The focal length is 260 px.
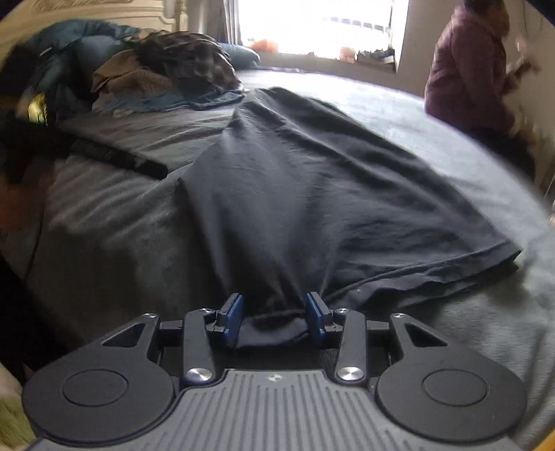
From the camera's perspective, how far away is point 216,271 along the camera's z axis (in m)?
0.17

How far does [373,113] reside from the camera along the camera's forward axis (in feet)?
2.06

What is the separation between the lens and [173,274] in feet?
0.57

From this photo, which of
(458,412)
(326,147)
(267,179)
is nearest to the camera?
(458,412)

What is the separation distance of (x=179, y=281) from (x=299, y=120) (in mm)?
330

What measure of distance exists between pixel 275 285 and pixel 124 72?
86.3 cm

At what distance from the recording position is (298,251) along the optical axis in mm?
188

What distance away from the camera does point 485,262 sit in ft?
0.58

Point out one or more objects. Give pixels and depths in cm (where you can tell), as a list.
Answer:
- dark ribbed strip (117, 158)
- dark garment (295, 180): 25.5 cm

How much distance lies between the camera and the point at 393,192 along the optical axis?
251 mm

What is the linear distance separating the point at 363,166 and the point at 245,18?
8.187 ft

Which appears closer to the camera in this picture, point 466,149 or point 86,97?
point 466,149

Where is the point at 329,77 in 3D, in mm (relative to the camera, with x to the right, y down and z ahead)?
(308, -891, 1228)

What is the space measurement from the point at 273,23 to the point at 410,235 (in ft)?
9.89

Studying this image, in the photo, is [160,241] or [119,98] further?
[119,98]

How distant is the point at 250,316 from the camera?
0.14 m

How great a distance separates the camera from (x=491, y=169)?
0.44 m

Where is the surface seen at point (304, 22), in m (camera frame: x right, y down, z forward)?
(0.322, -2.333, 2.072)
